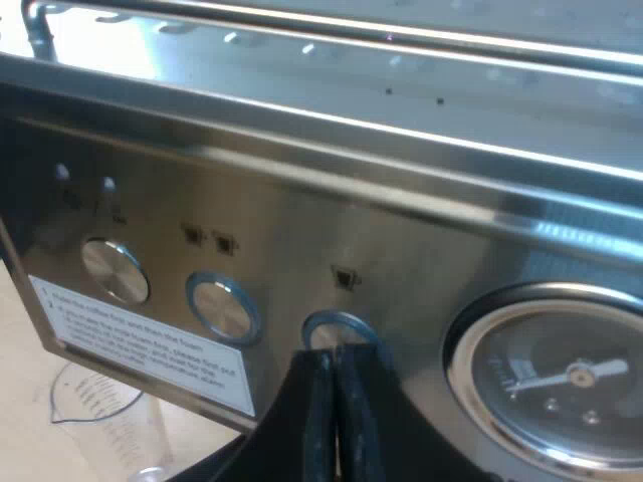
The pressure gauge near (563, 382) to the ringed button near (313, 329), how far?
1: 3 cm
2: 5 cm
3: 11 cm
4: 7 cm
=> 2
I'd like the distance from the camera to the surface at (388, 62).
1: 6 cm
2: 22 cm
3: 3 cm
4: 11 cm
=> 4
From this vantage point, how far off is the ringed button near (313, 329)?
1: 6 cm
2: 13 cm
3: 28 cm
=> 2
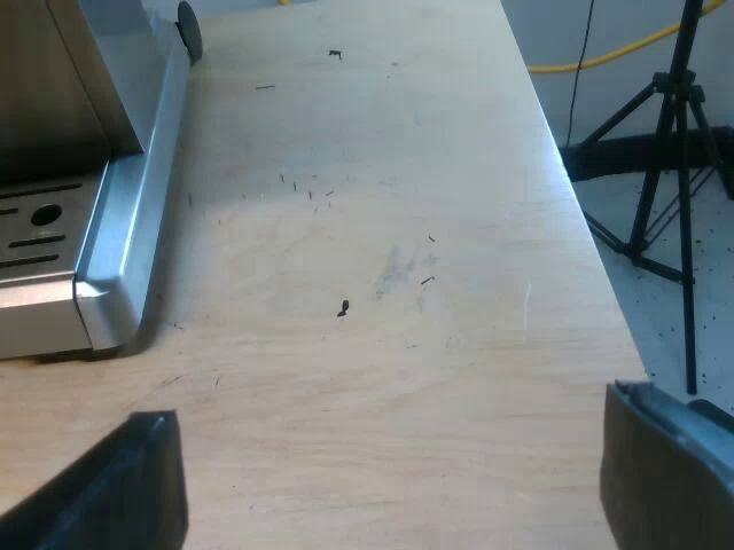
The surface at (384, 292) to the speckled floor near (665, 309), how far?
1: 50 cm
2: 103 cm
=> 2
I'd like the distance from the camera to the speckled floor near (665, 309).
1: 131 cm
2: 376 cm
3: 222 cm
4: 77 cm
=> 1
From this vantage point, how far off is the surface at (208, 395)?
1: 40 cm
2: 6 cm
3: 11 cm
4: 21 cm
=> 1
